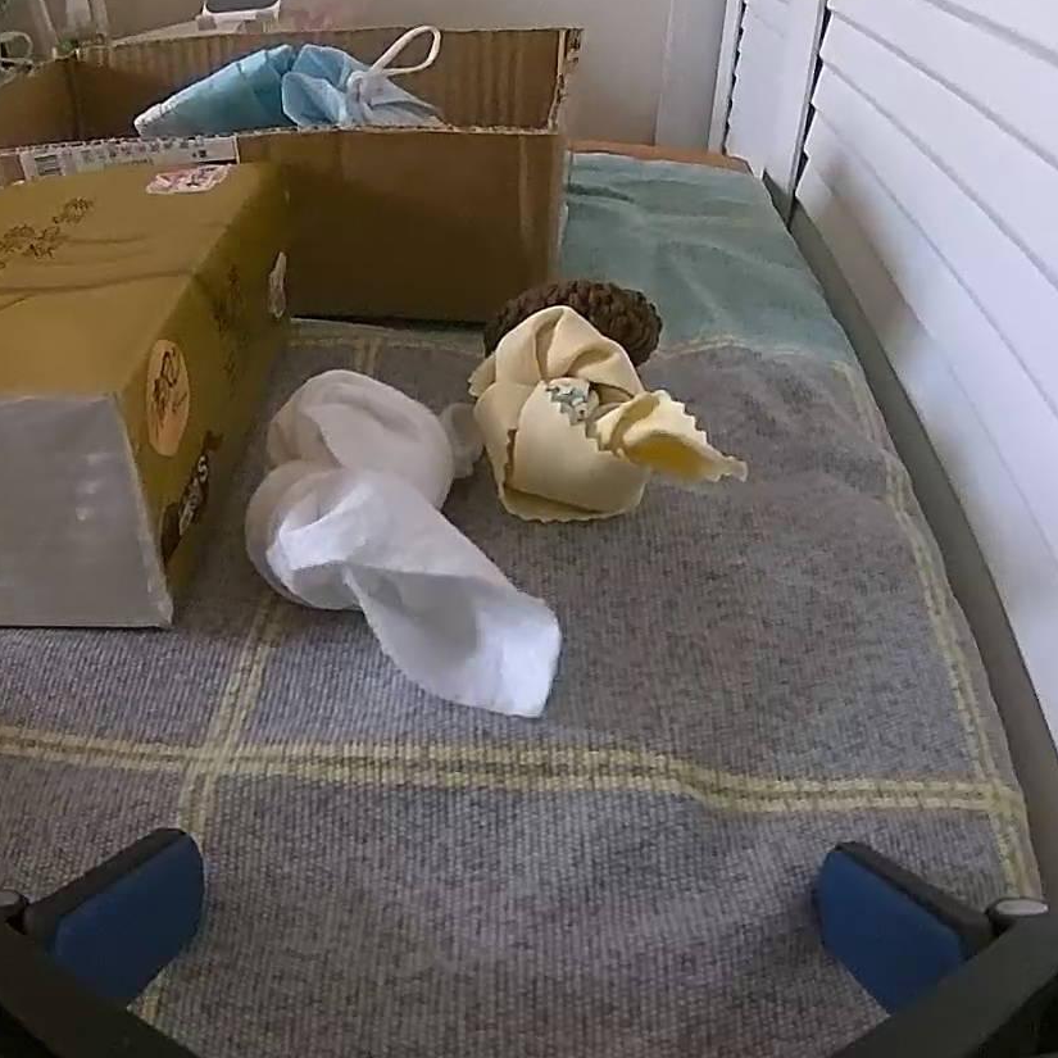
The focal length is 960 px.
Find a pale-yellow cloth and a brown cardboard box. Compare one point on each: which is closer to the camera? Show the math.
Pale-yellow cloth: at (572, 430), depth ≈ 18.2 cm
Brown cardboard box: at (17, 436), depth ≈ 15.4 cm
Depths: 15.4 < 18.2
Closer to the camera: brown cardboard box
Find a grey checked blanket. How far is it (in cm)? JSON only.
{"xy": [444, 899], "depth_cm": 14.8}
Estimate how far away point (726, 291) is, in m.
0.30
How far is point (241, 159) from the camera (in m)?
0.24
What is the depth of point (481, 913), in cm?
14.6
